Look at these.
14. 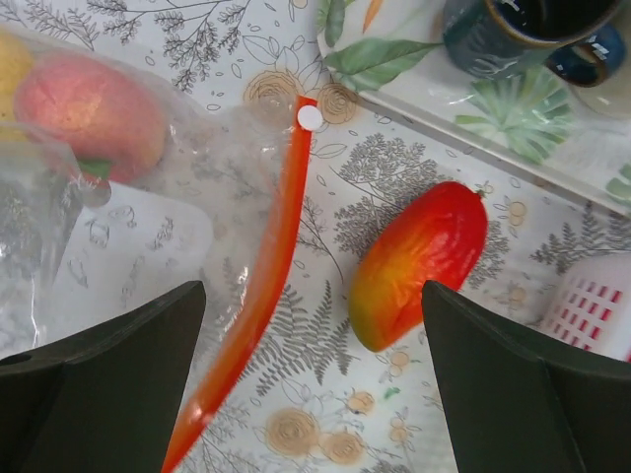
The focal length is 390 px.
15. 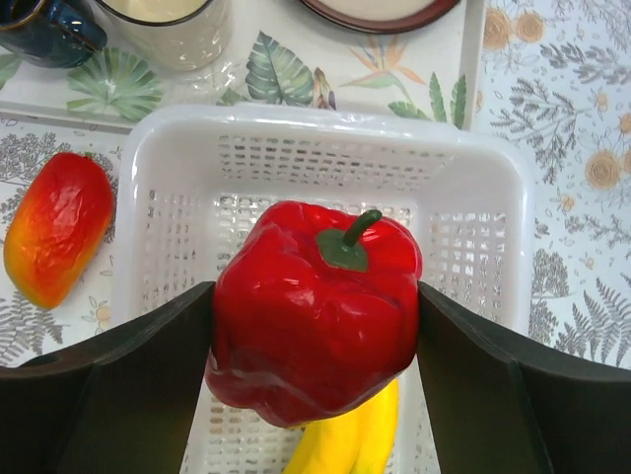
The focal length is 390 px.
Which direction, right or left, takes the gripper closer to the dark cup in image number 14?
right
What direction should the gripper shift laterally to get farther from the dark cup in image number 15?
right
